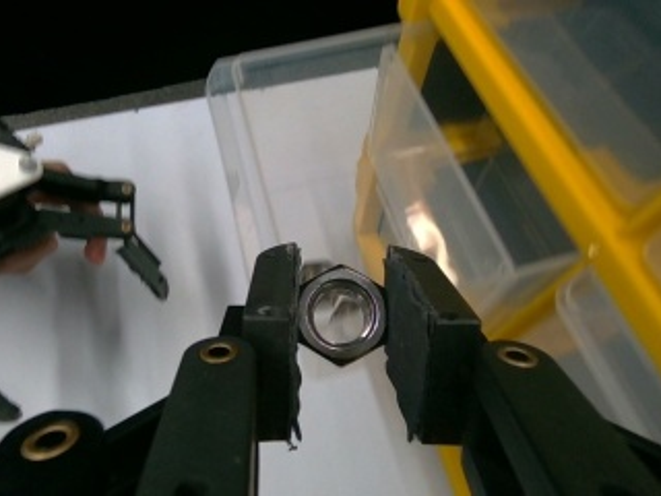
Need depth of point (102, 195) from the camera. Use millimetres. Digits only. 242
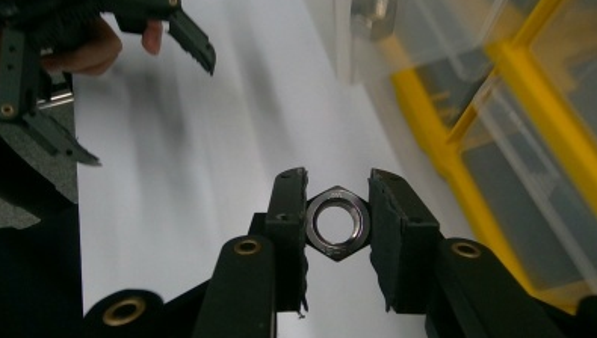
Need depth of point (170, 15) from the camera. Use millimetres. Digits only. 210
